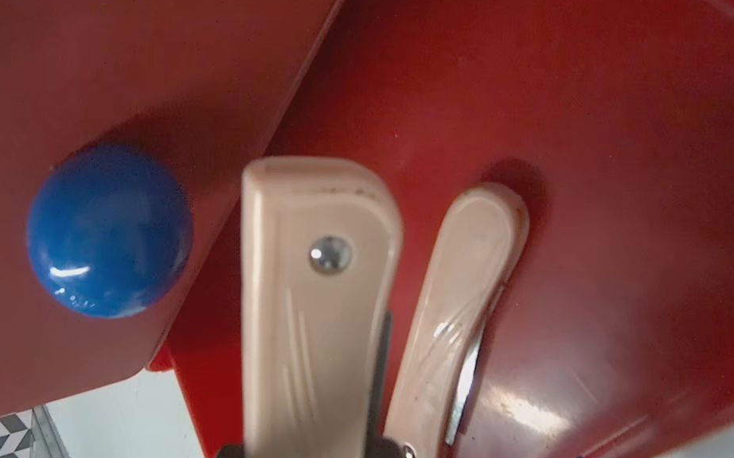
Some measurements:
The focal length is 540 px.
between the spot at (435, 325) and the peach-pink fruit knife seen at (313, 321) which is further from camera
spot at (435, 325)
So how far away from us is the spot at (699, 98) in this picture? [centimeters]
12.4
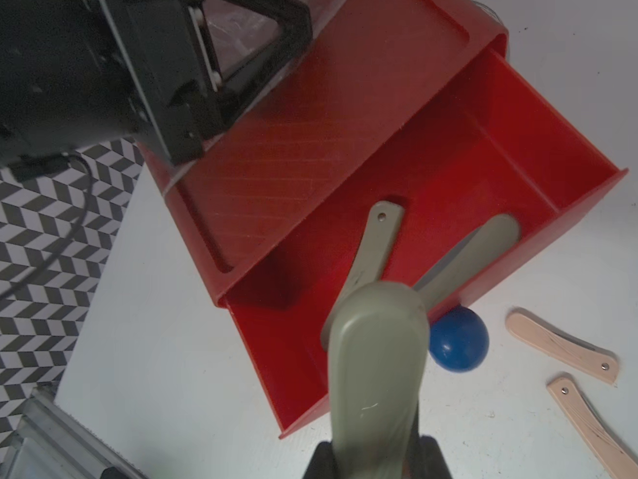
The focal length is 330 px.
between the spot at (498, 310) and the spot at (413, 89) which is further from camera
spot at (498, 310)
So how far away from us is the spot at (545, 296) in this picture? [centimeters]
30.0
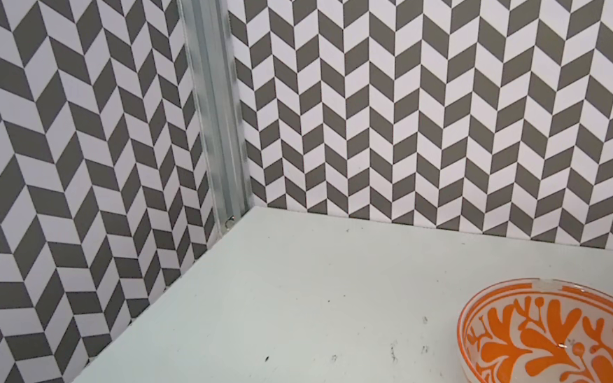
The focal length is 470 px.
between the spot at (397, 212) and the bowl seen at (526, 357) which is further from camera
spot at (397, 212)
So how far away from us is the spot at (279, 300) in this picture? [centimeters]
38.8
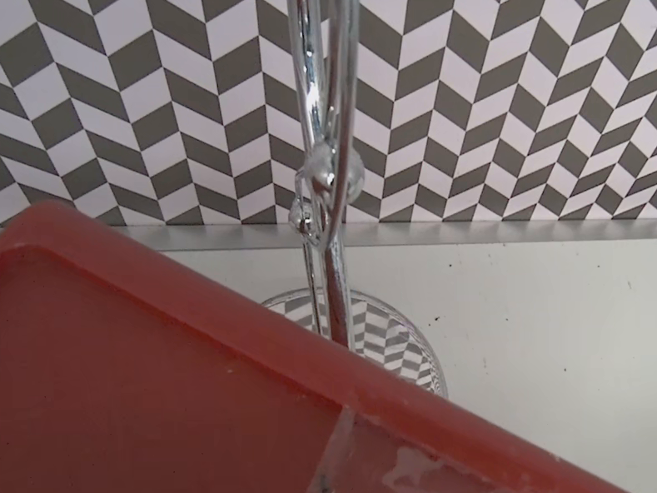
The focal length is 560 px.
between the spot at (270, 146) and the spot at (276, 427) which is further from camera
spot at (270, 146)
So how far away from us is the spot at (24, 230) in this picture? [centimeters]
13.5
